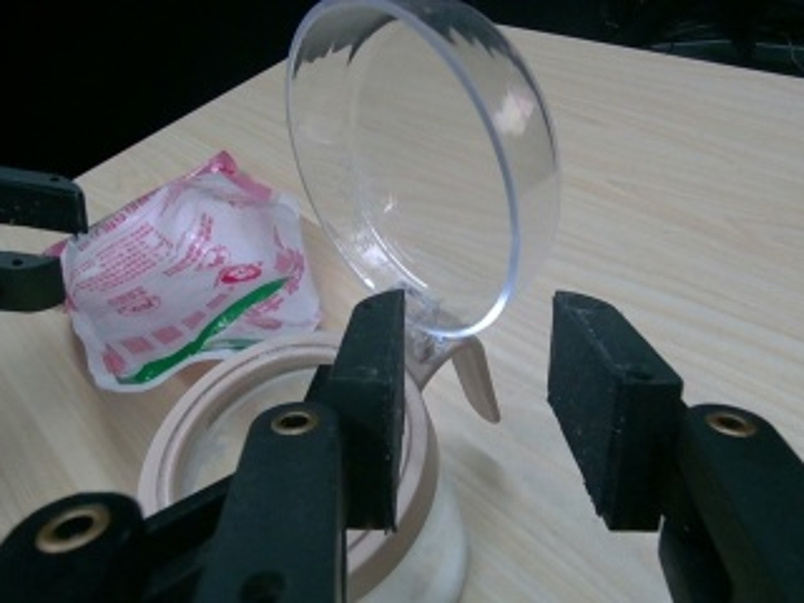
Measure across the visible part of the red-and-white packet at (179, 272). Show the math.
True span: about 12.4 cm
Opposite edges: (68, 312), (300, 229)
Span in pixels = sqrt((300 - 68)^2 + (312 - 229)^2) = 246 px
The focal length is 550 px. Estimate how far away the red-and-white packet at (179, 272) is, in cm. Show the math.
Depth = focal length * true span / span in pixels = 550 * 12.4 / 246 = 27.7 cm
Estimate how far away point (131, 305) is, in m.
0.273
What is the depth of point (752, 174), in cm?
32.7
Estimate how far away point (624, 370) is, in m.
0.075
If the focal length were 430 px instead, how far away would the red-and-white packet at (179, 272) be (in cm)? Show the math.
Depth = focal length * true span / span in pixels = 430 * 12.4 / 246 = 21.7 cm
